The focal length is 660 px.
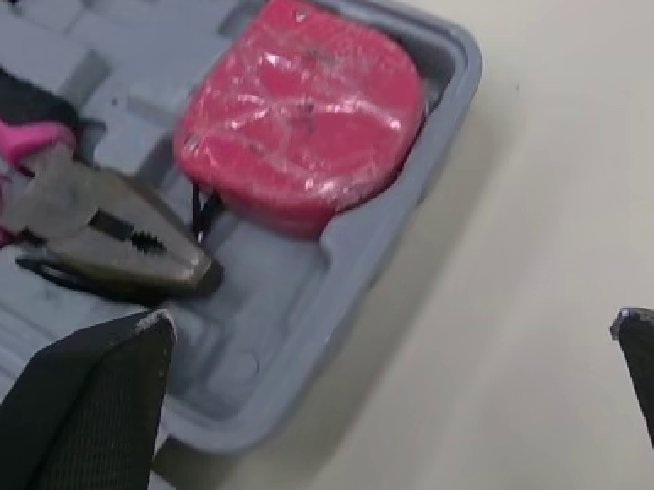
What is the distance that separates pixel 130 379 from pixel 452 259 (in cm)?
9.7

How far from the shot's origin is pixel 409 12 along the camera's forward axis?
181 mm

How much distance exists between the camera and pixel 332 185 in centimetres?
15.6

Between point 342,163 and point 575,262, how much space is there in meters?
0.06

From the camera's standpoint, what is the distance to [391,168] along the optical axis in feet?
0.51

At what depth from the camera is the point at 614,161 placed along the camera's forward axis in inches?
6.58

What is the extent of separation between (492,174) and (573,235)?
26 mm

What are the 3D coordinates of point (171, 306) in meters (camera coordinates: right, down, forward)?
(-0.036, 0.015, 0.156)

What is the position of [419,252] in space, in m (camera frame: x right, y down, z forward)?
(0.023, 0.002, 0.164)

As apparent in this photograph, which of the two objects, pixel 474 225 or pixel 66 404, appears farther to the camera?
pixel 474 225

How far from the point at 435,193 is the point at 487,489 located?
0.240ft

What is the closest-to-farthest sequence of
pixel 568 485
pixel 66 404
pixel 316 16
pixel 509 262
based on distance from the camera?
pixel 66 404, pixel 568 485, pixel 509 262, pixel 316 16

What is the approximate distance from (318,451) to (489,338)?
0.05 meters

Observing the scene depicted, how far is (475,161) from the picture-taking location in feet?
0.57

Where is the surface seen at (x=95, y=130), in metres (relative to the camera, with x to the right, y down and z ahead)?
(-0.063, -0.031, 0.184)

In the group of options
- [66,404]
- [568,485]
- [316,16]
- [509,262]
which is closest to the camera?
[66,404]

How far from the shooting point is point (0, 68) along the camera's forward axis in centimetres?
19.3

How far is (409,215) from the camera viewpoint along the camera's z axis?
0.505ft

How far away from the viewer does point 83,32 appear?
20.1 centimetres

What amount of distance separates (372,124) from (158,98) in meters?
0.06

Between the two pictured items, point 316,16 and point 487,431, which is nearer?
point 487,431

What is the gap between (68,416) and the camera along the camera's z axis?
65mm
